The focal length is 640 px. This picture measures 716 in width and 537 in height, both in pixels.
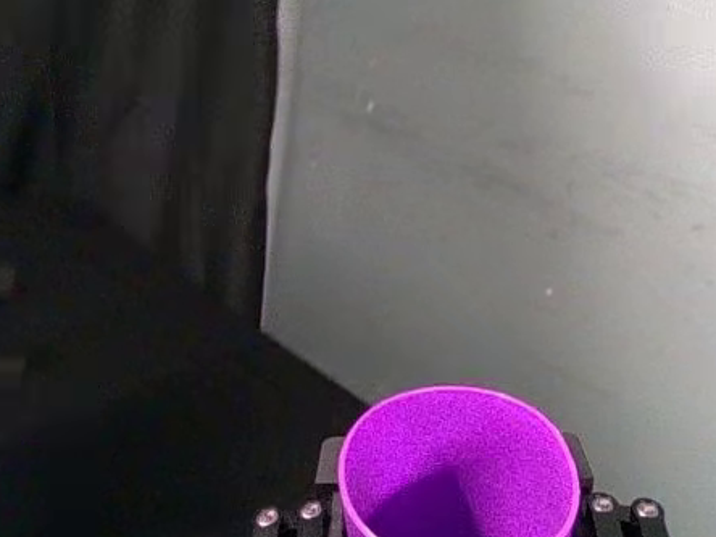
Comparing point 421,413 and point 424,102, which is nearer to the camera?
point 421,413

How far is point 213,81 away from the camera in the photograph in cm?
90.3

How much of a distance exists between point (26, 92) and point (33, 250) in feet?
0.743

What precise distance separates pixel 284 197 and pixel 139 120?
24.3cm

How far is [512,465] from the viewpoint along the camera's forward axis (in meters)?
0.159

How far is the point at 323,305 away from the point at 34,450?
0.572 metres

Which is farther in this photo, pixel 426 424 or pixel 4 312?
pixel 4 312

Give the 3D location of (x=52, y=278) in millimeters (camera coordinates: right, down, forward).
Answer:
(-313, 9, 678)

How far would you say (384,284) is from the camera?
0.917 m

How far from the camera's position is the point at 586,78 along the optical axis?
2.155 feet

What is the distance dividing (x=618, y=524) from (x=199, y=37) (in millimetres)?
874

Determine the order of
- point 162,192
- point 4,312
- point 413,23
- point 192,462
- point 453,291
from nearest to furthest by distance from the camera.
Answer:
point 192,462 < point 4,312 < point 413,23 < point 453,291 < point 162,192

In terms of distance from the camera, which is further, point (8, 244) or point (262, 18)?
point (262, 18)

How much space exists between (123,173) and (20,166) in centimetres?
12.8

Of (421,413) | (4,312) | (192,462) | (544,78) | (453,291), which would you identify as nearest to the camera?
(421,413)

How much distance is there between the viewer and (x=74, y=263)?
0.711 m

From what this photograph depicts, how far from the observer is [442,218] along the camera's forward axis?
2.702 ft

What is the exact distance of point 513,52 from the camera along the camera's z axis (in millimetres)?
704

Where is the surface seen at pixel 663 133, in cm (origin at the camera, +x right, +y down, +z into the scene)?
(31.2, -13.8, 61.7)

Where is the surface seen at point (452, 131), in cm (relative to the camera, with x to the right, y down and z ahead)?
(11.9, -17.2, 78.2)

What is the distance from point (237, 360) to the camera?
59.9cm

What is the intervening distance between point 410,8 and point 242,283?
1.631 feet

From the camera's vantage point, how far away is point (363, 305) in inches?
37.73
